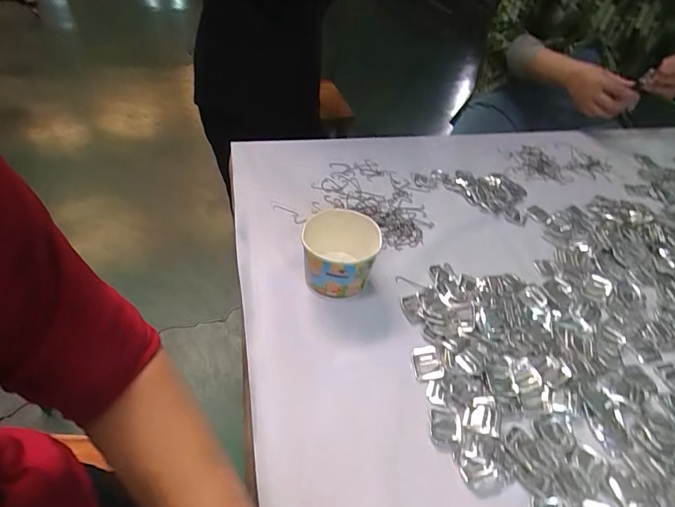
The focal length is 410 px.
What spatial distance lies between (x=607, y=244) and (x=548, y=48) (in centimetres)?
70.9

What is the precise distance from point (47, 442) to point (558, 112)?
133.5 centimetres

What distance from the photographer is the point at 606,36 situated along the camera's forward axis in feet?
3.39

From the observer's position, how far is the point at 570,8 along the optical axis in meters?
1.02

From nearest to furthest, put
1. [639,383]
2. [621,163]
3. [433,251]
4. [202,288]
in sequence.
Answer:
1. [639,383]
2. [433,251]
3. [621,163]
4. [202,288]

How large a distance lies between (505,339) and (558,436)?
10.8cm

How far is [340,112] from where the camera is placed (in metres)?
1.34

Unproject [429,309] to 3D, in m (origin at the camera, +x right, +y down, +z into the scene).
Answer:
(0.108, 0.066, 0.488)

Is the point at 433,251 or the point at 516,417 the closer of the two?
the point at 516,417

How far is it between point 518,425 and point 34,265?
1.352 feet

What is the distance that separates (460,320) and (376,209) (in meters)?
0.24

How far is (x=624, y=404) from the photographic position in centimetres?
42.7

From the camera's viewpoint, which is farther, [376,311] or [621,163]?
[621,163]

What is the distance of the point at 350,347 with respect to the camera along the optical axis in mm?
464

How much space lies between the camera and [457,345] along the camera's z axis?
1.481 feet

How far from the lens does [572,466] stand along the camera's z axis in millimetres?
376

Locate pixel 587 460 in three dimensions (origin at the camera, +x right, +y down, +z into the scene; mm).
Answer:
(232, 192, 383)

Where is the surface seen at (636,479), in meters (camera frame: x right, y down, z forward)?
(0.269, 0.204, 0.371)

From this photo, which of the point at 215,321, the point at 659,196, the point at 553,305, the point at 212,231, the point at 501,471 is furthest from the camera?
the point at 212,231

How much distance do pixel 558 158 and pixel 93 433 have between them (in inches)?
35.57

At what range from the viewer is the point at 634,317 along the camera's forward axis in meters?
0.52

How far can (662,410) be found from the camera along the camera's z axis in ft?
1.40

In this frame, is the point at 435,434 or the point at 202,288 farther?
the point at 202,288
